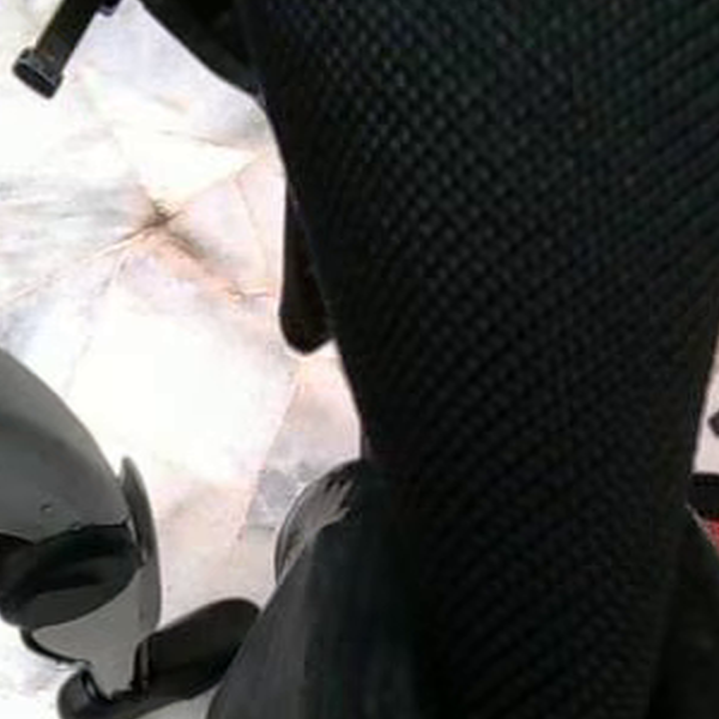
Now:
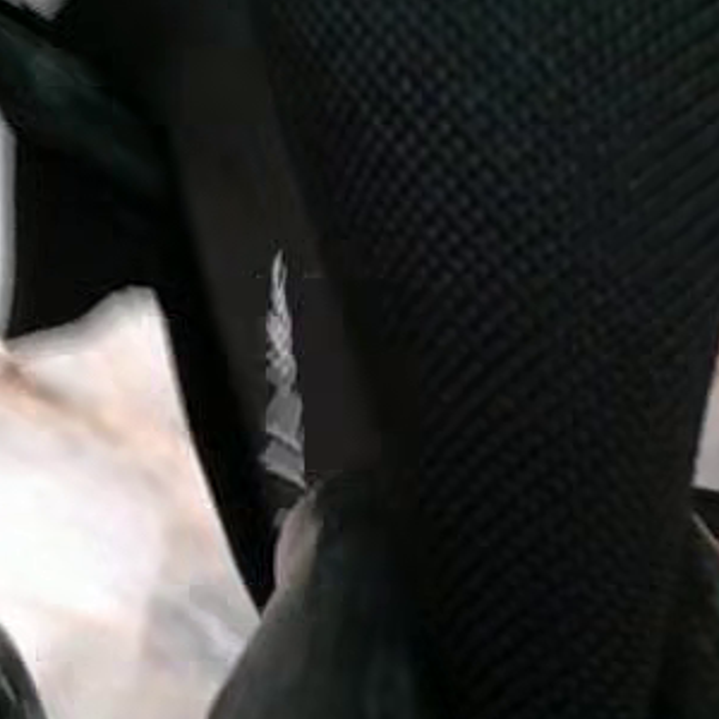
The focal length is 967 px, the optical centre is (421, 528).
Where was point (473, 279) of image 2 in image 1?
on the gripper
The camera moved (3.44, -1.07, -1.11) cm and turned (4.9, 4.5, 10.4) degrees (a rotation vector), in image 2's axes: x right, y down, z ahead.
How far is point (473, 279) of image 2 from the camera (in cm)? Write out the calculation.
Match in image 1: it moves with the camera, so can't triangulate
Depth ≈ 5.6 cm
